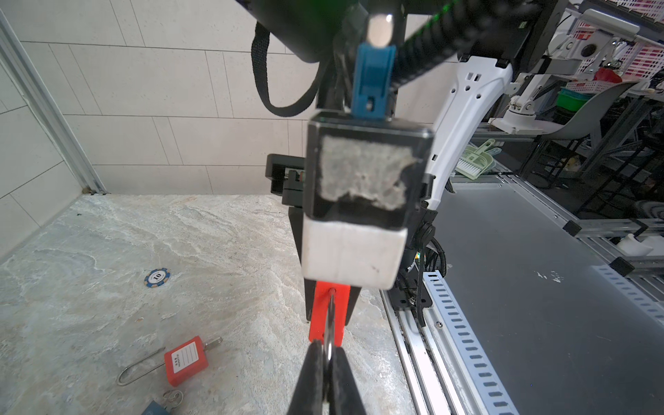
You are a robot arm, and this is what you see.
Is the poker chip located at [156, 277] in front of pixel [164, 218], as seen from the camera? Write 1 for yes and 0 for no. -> 1
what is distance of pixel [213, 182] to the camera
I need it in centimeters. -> Roughly 69.4 centimeters.
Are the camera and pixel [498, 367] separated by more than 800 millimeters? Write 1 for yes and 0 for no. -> 0
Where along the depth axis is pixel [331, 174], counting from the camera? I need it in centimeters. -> Roughly 5.8 centimeters.
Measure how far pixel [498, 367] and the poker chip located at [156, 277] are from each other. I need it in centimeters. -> Roughly 58.4 centimeters.
